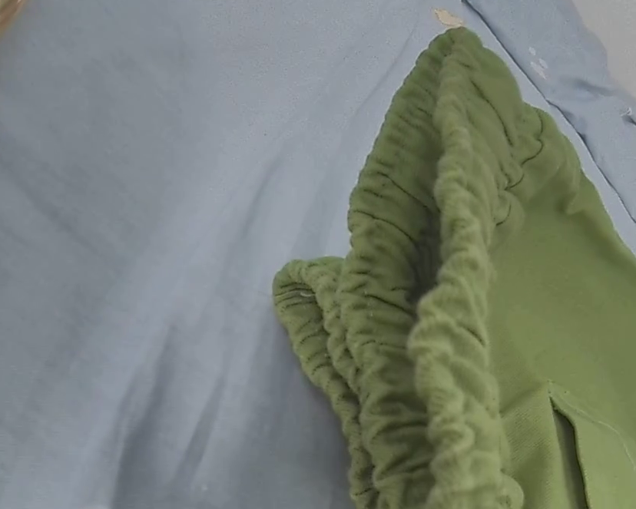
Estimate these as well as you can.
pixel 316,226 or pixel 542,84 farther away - pixel 542,84
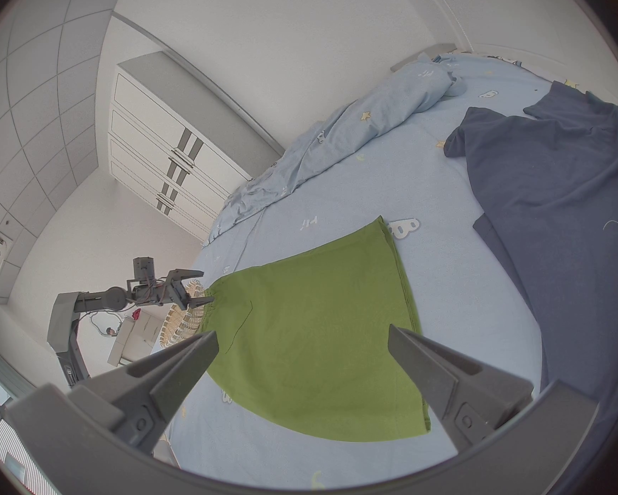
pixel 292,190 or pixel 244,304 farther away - pixel 292,190
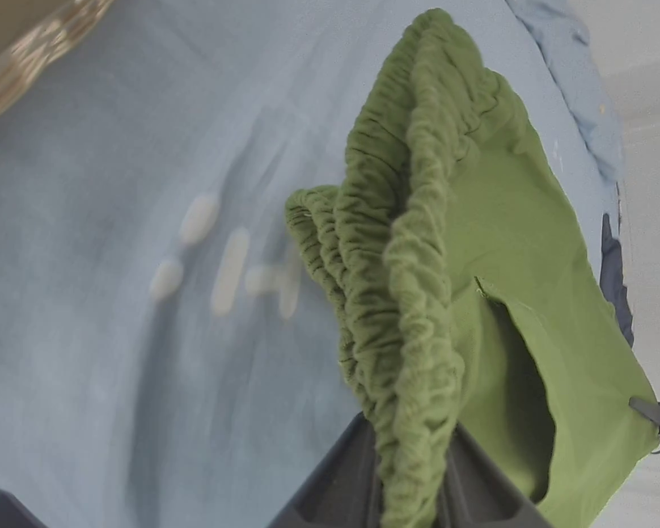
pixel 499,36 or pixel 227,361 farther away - pixel 499,36
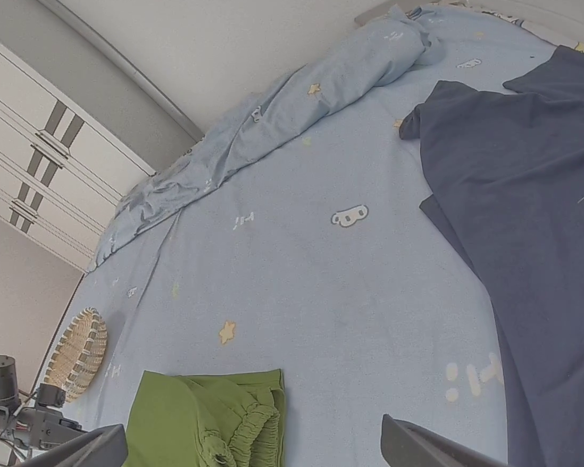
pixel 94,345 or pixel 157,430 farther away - pixel 94,345
